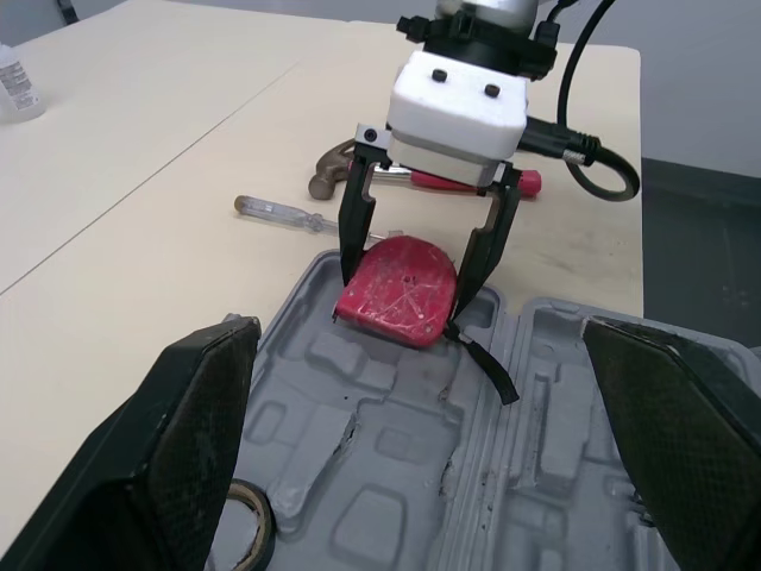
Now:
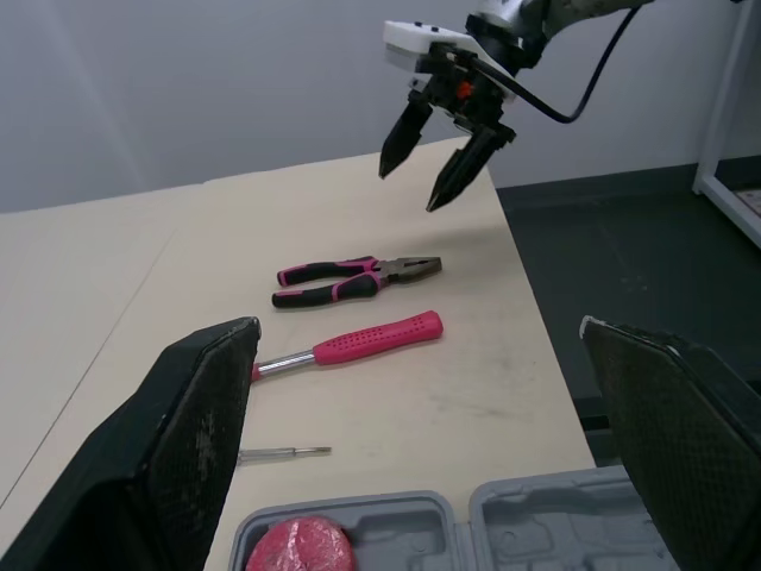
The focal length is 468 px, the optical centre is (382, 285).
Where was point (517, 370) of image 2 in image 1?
[599, 243]
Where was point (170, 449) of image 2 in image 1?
on the gripper
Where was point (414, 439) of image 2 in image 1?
hidden
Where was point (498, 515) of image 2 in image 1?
[545, 329]
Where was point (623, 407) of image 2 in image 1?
on the gripper
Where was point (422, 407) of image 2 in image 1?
hidden
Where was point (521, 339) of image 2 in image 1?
[612, 222]
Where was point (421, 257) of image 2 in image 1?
hidden
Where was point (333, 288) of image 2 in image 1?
hidden
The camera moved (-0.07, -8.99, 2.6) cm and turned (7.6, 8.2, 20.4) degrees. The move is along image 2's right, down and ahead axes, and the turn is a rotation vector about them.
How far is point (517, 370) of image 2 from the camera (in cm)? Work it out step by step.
In image 1: (599, 243)
Lens distortion: small
Without the rotation = (599, 243) rotated by (-7.6, -8.2, -20.4) degrees = (506, 247)
Disparity in y = 247 - 370 = -123 px
Pixels from centre = 247 - 285 = -38 px
Depth = (focal length * move down - pixels from centre * move ahead) / disparity = (468 * (-8.99) - (-38) * 2.6) / (-123) = (-4207.32 - (-98.8)) / (-123) = -4108.52 / (-123) = 33.4 cm
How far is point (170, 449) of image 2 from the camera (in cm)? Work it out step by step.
In image 1: it moves with the camera, so can't triangulate
Depth by eye: about 6.0 cm
